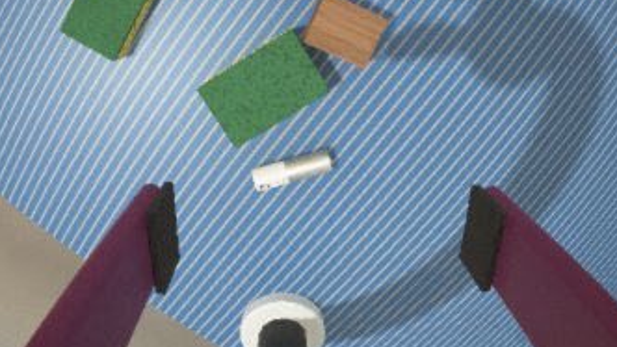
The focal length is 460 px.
Lateral offset direction of the sponge at (x=262, y=88) relative to the TCP: left or right?
Answer:
Should be left.
How far is the block at (x=344, y=30) from me, looking through this camera?
Answer:
Looks like 34.1 centimeters.
By how much, and which way, is the block at (x=344, y=30) off to the side of the gripper?
Answer:
My estimate is 3.6 centimeters right.
State the gripper-frame displacement from the fingertips to point (x=45, y=64).
Answer:
You'd move 23.8 centimeters left, 1.4 centimeters up and 30.5 centimeters forward.
If the hand keeps moving straight where it points, how far until the fingertips are level with point (x=17, y=99)?
Answer:
Around 30.5 centimeters forward.
Could you tell me how far to the left or right point (x=562, y=34) is from the fingers?
Answer:
26.3 centimeters right.
Is the pointing axis of your fingers within 4 centimeters of the battery at (x=292, y=169)? (Y/N)
Answer:
N.
